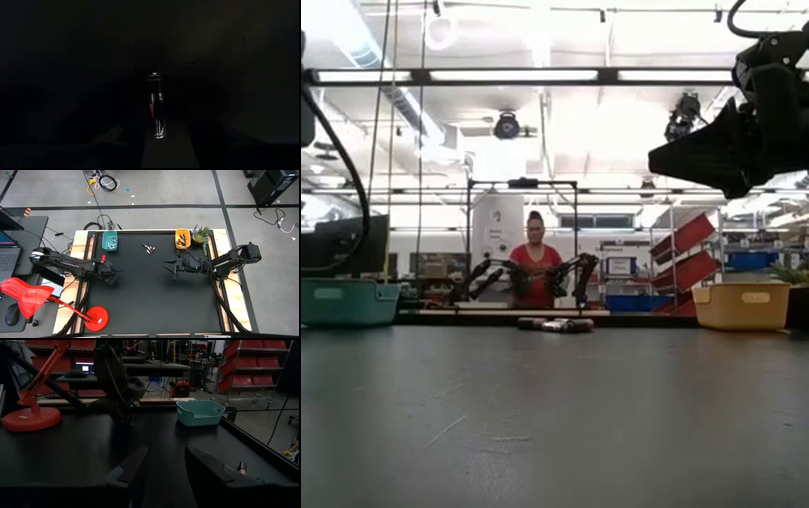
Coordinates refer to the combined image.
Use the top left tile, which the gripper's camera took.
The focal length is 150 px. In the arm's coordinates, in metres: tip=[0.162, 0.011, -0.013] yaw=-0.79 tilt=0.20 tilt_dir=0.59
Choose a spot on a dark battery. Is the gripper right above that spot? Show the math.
Dark battery: at (157, 109)
Where the gripper would land: (164, 111)
Error right in the picture ≈ -0.005 m
Error up in the picture ≈ 0.002 m
Picture right, in the arm's axes = (cos(yaw), sin(yaw)) = (cos(-0.79), sin(-0.79)) = (0.704, -0.710)
Picture up, in the arm's axes = (-sin(yaw), cos(yaw)) = (0.710, 0.704)
Move = error right × picture right + error up × picture up = -0.005 × (0.704, -0.710) + 0.002 × (0.710, 0.704) = (-0.002, 0.005) m
New position = tip + move = (0.162, 0.011) + (-0.002, 0.005) = (0.160, 0.016) m
Length of the move = √((-0.002)² + 0.005²) = 0.005 m
Lined up (within 0.02 m)? 0.005 < 0.02, so yes
